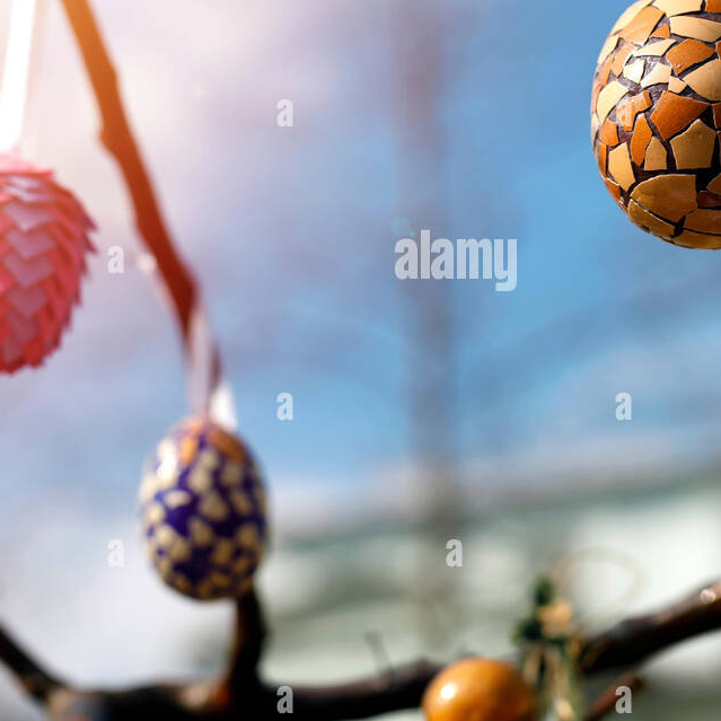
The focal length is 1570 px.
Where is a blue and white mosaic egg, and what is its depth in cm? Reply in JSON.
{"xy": [204, 510], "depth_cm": 54.6}
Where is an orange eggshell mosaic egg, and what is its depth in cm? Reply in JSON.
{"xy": [701, 116], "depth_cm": 36.7}
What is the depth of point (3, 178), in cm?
45.2
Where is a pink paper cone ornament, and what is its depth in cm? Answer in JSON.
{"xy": [2, 262], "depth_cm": 43.7}
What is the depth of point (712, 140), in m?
0.37
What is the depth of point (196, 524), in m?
0.54
